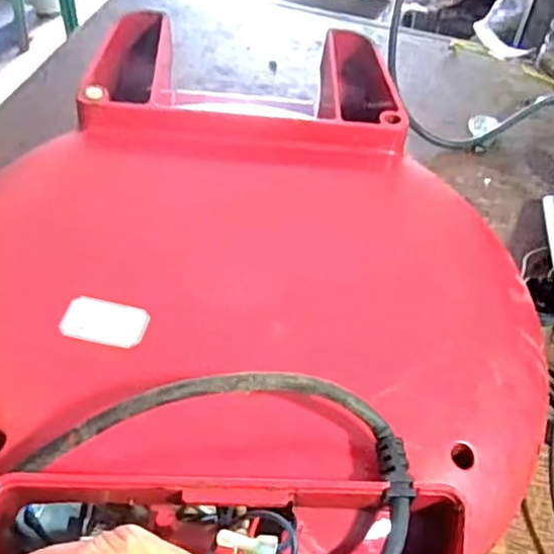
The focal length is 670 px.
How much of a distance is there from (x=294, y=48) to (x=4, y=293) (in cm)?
44.2

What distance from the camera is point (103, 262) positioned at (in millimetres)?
345

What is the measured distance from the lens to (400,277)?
36.4 cm

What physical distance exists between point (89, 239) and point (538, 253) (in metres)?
0.302

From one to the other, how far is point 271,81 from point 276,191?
245 mm

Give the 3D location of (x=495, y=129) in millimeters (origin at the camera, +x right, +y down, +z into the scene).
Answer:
(183, -119, 580)

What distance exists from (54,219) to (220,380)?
0.512 feet

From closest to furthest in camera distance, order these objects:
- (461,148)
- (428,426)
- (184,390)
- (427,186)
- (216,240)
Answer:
(184,390)
(428,426)
(216,240)
(427,186)
(461,148)

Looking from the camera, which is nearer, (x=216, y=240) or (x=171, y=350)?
(x=171, y=350)

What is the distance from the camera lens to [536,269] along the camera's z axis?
0.465 metres

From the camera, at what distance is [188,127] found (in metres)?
0.408

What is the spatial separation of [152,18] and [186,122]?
0.356 feet

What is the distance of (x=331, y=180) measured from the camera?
16.36 inches

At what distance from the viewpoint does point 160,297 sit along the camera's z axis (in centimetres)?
32.8

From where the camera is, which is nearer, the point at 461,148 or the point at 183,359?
the point at 183,359

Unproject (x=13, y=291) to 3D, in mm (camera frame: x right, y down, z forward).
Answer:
(-123, 8, 322)

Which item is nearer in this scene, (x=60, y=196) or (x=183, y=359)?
(x=183, y=359)

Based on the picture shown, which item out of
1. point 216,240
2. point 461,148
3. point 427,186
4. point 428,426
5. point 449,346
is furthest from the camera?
point 461,148

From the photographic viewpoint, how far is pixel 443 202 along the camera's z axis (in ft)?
1.335

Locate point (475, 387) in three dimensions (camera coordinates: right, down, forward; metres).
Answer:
(0.092, 0.051, 0.304)

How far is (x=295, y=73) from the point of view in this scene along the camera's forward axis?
2.090ft

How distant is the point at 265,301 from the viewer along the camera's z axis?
33.6cm
